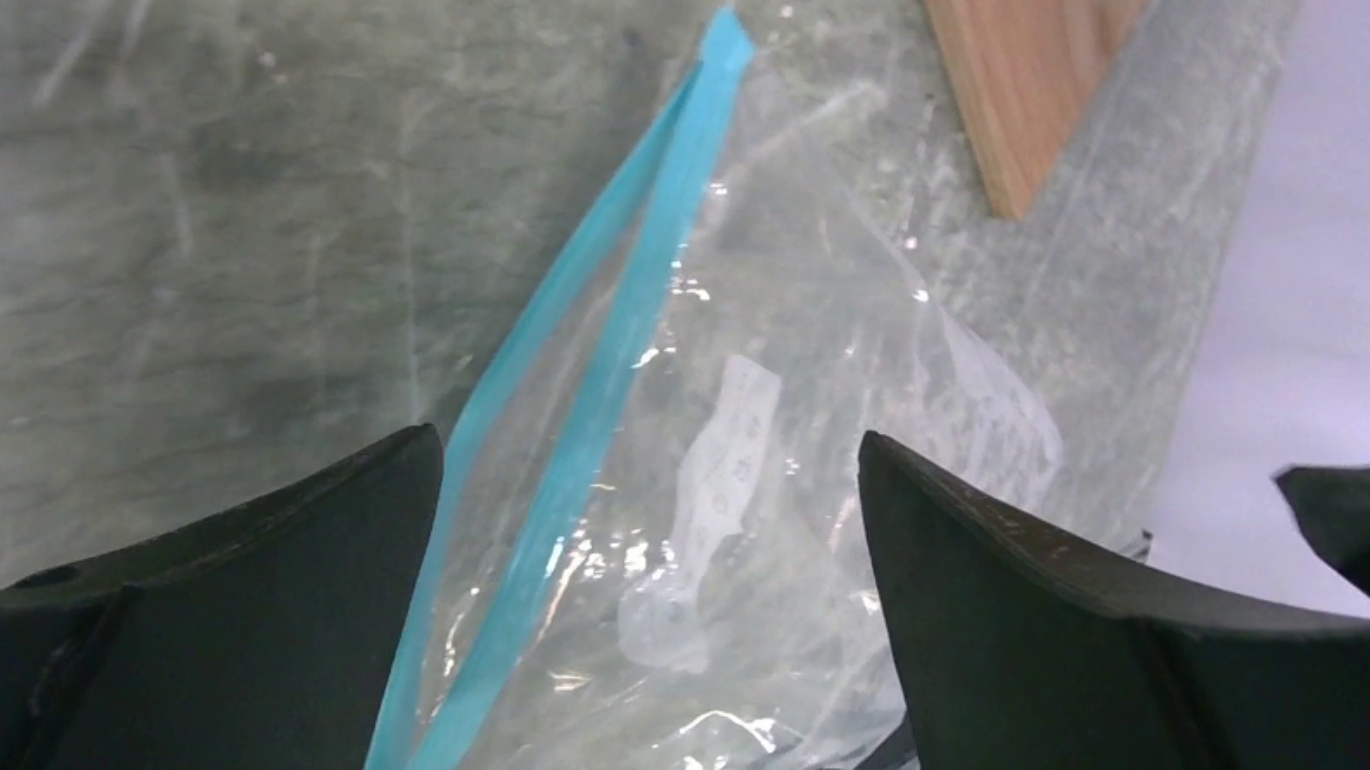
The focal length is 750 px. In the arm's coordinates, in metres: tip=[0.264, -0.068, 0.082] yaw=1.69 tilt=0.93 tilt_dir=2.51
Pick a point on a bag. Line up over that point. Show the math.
Bag: pixel (651, 630)
Where the gripper would land: (471, 368)
Offset right in the picture ≈ 0.069 m
Offset up in the picture ≈ -0.116 m
Picture right, in the arm's axes = (cos(yaw), sin(yaw)) = (cos(1.69), sin(1.69)) = (-0.119, 0.993)
Picture up, in the arm's axes = (-sin(yaw), cos(yaw)) = (-0.993, -0.119)
Move = offset right × picture right + offset up × picture up = 0.069 × (-0.119, 0.993) + (-0.116) × (-0.993, -0.119) = (0.107, 0.082) m
Target = tip + move = (0.264, -0.068) + (0.107, 0.082) = (0.371, 0.014) m
Distance to move = √(0.107² + 0.082²) = 0.135 m
Lined up to begin with (within 0.02 m)? 0.135 ≥ 0.02, so no
